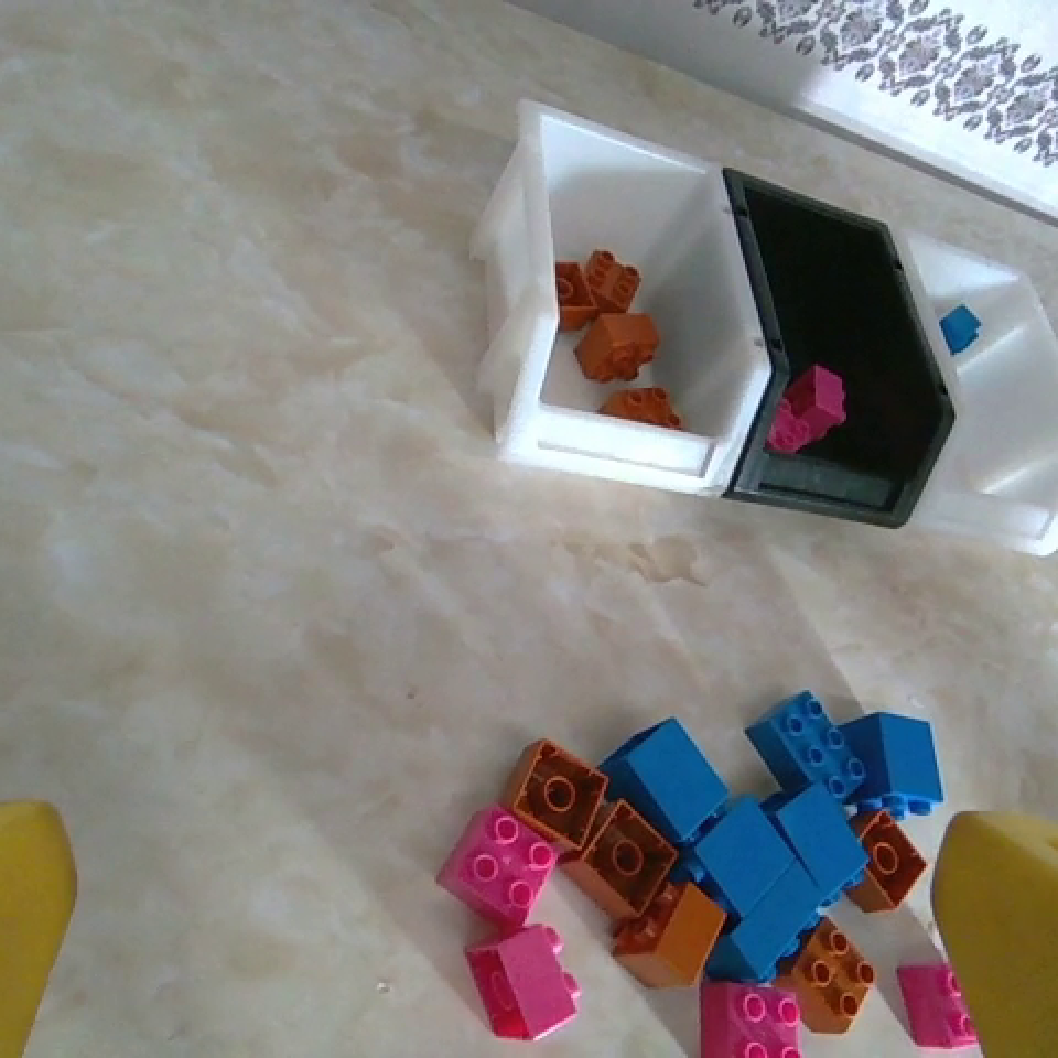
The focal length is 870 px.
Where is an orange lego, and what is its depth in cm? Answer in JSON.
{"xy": [660, 946], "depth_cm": 31.2}
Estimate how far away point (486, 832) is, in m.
0.32
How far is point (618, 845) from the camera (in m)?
0.33
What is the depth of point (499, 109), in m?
0.55
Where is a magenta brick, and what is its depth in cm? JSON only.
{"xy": [499, 865], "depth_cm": 31.3}
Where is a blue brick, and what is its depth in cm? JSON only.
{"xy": [799, 739], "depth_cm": 39.4}
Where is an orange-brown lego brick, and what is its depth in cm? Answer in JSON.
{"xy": [622, 869], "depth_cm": 33.8}
